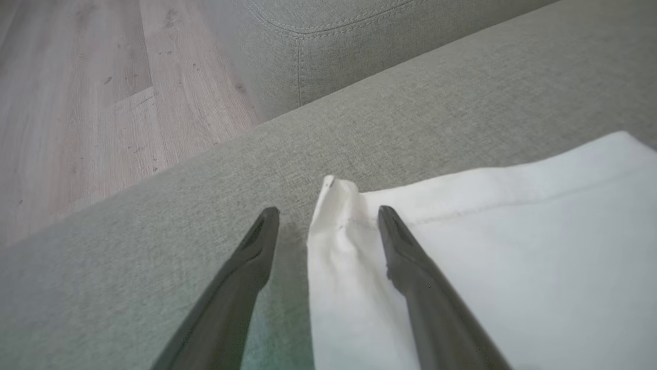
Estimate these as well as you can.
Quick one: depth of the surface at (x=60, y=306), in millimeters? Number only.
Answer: 108
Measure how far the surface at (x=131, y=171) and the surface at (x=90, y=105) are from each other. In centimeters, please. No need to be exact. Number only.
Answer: 37
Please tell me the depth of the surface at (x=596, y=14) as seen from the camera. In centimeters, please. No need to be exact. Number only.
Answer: 16
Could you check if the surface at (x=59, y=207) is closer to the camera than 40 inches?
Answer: Yes
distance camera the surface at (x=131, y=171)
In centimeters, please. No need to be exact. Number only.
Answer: 62
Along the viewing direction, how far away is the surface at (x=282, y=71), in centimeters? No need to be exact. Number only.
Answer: 26
